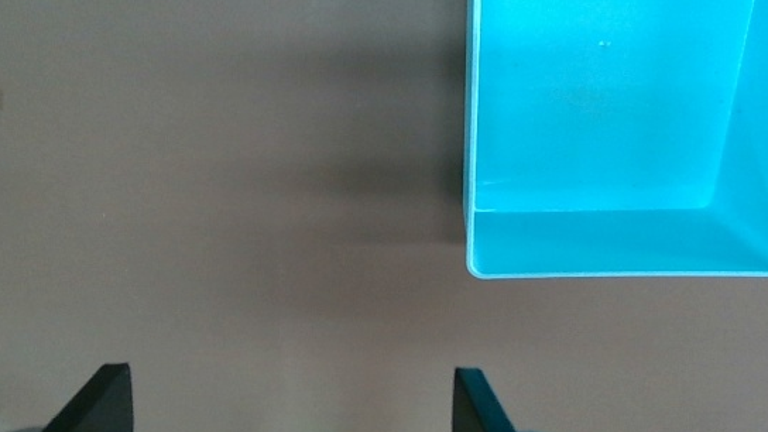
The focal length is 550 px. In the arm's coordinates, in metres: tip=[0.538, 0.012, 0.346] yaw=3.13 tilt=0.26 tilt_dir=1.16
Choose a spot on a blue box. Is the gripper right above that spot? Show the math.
Blue box: at (623, 89)
Where the gripper would land: (356, 116)
Offset right in the picture ~ 0.225 m
Offset up in the picture ~ 0.028 m
Picture right, in the arm's axes = (cos(yaw), sin(yaw)) = (cos(3.13), sin(3.13)) = (-1.000, 0.012)
Picture up, in the arm's axes = (-sin(yaw), cos(yaw)) = (-0.012, -1.000)
Move = offset right * picture right + offset up * picture up = 0.225 * (-1.000, 0.012) + 0.028 * (-0.012, -1.000) = (-0.225, -0.025) m
Target = tip + move = (0.538, 0.012) + (-0.225, -0.025) = (0.313, -0.013) m
Distance to move = sqrt((-0.225)**2 + (-0.025)**2) = 0.226 m
Lined up (within 0.02 m)? 0.226 >= 0.02, so no
